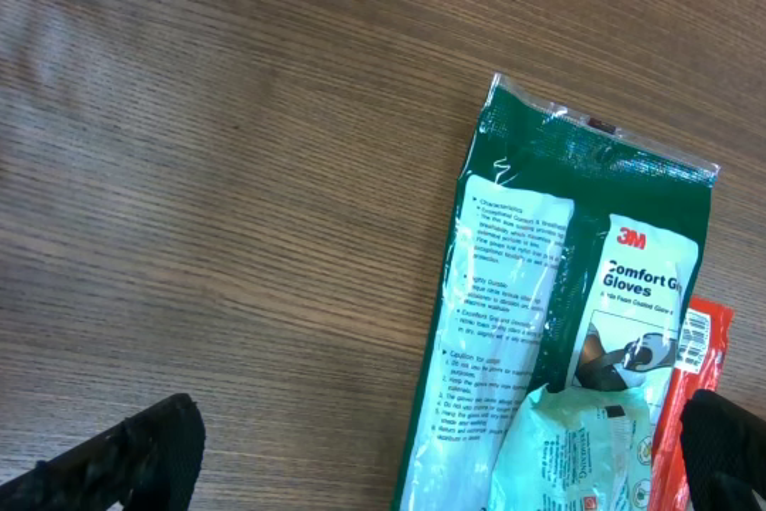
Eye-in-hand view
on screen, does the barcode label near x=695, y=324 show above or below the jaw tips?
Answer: Above.
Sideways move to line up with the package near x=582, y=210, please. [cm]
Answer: 6.3 cm right.
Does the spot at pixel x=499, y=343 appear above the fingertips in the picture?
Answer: Yes.
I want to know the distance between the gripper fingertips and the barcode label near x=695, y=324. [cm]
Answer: 19.4 cm.
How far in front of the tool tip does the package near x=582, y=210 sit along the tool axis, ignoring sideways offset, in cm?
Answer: 12.9 cm.
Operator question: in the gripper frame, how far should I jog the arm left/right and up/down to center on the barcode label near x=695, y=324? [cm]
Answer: 13.1 cm right / 6.4 cm down.
